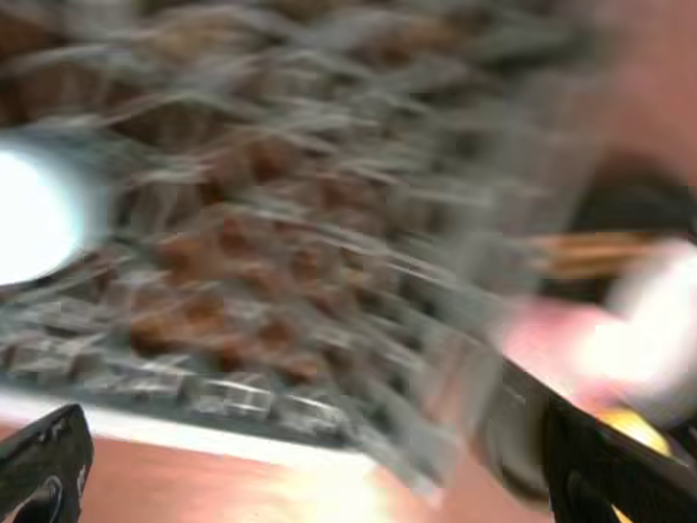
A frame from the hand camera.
Along the viewing direction, how far away is point (472, 465)? Tell me briefly.
Answer:
Roughly 46.9 cm from the viewpoint.
Could you estimate how far point (645, 183) is from the camera? Tell me briefly.
Answer:
Somewhere near 47.9 cm.
Calculate the distance from point (691, 66) to point (472, 465). Tell me briefly.
Answer:
Straight line: 45.5 cm.
I need the actual distance from point (645, 183) to point (398, 189), not the on-screen one. Answer in a sentence.
Answer:
They're about 28.5 cm apart.
